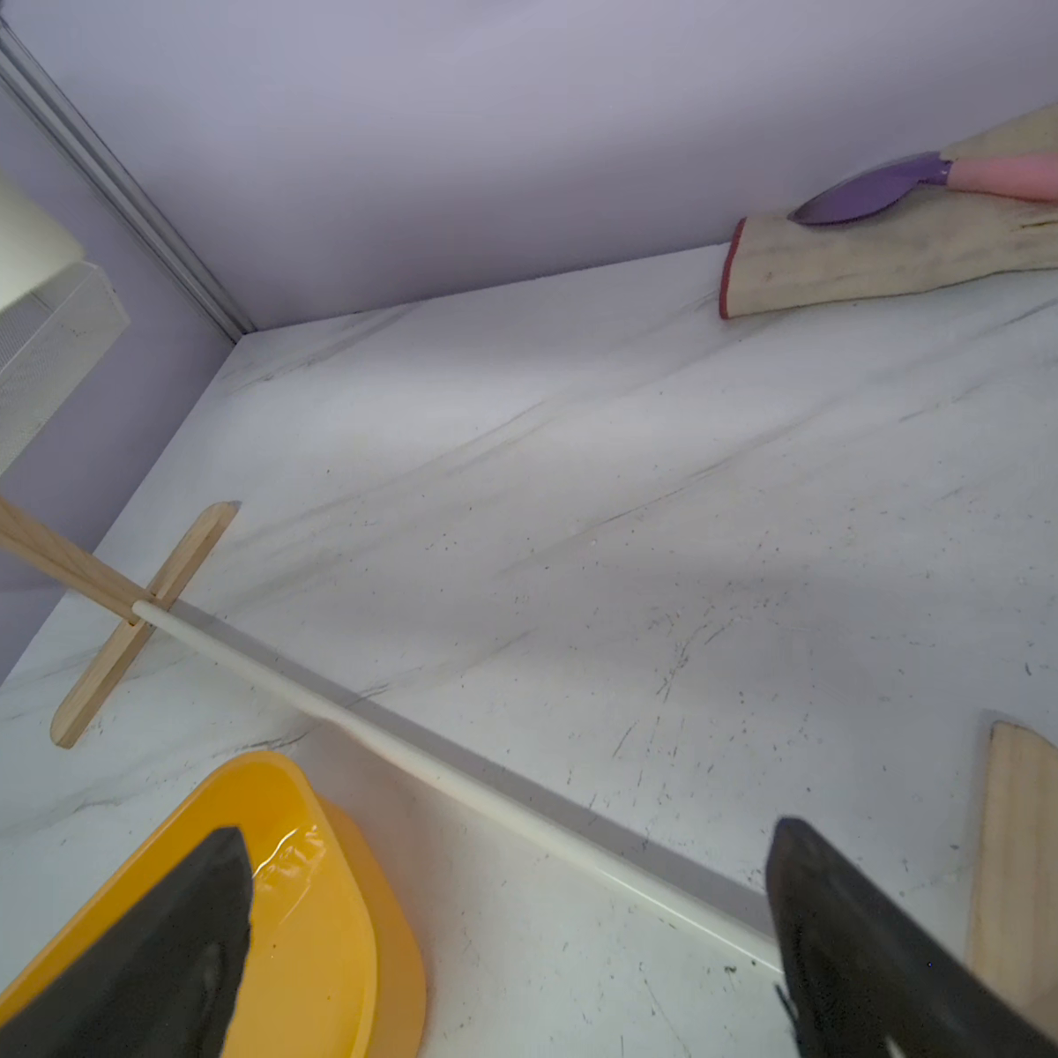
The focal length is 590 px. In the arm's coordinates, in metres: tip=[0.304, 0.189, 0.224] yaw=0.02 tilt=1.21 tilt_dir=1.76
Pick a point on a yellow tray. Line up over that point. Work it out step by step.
Yellow tray: pixel (331, 986)
Spot straight below the gripper: (714, 985)
Offset right in the picture ≈ -0.184 m
Offset up in the picture ≈ 0.003 m
Picture right, in the arm's axes = (cos(yaw), sin(yaw)) = (cos(0.02), sin(0.02)) = (1.000, 0.020)
Picture up, in the arm's axes = (-sin(yaw), cos(yaw)) = (-0.020, 1.000)
Move = offset right × picture right + offset up × picture up = -0.184 × (1.000, 0.020) + 0.003 × (-0.020, 1.000) = (-0.184, -0.001) m
Goal = tip + move = (0.304, 0.189) + (-0.184, -0.001) = (0.120, 0.188) m
Distance to move = √((-0.184)² + (-0.001)²) = 0.184 m
Lined up to begin with (within 0.02 m)? 0.184 ≥ 0.02, so no
